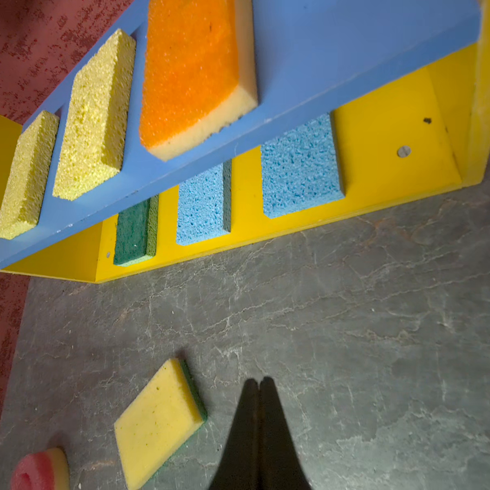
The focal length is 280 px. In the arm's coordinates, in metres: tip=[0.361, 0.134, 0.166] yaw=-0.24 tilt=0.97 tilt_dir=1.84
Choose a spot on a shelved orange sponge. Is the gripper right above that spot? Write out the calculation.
Shelved orange sponge: pixel (200, 74)
Spot straight below the gripper: (367, 364)
Offset right in the image ≈ -0.018 m
Offset up in the image ≈ 0.133 m
Image right, in the arm's axes = (cos(yaw), sin(yaw)) = (cos(-0.24), sin(-0.24)) = (0.971, -0.238)
Image up, in the arm's axes = (-sin(yaw), cos(yaw)) = (0.238, 0.971)
Move = offset right × image right + offset up × image up = -0.018 × (0.971, -0.238) + 0.133 × (0.238, 0.971) = (0.014, 0.133) m
Target = tip + move = (0.361, 0.134) + (0.014, 0.133) = (0.375, 0.267) m
Length of the move = √(0.014² + 0.133²) = 0.134 m
Lined up (within 0.02 m)? 0.134 ≥ 0.02, so no
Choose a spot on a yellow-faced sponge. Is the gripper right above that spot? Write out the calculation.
Yellow-faced sponge: pixel (94, 133)
Spot straight below the gripper: (367, 364)
Offset right in the image ≈ -0.130 m
Offset up in the image ≈ 0.153 m
Image right, in the arm's axes = (cos(yaw), sin(yaw)) = (cos(-0.24), sin(-0.24)) = (0.971, -0.238)
Image up, in the arm's axes = (-sin(yaw), cos(yaw)) = (0.238, 0.971)
Move = offset right × image right + offset up × image up = -0.130 × (0.971, -0.238) + 0.153 × (0.238, 0.971) = (-0.090, 0.180) m
Target = tip + move = (0.361, 0.134) + (-0.090, 0.180) = (0.271, 0.314) m
Length of the move = √((-0.090)² + 0.180²) = 0.201 m
Lined up (within 0.02 m)? 0.201 ≥ 0.02, so no
